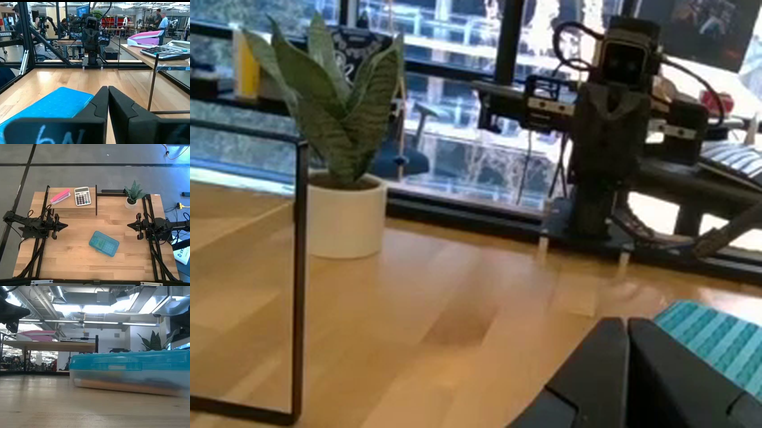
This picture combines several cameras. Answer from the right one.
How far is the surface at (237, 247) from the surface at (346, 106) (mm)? 336 millimeters
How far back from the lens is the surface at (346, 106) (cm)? Its depth is about 60.6 centimeters.
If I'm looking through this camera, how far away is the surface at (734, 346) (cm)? 37.8 centimeters from the camera.
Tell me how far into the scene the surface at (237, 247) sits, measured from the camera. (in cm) Roughly 29.3 centimeters from the viewpoint.
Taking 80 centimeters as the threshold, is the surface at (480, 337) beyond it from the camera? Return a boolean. False
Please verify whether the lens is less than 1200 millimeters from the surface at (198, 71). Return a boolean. False
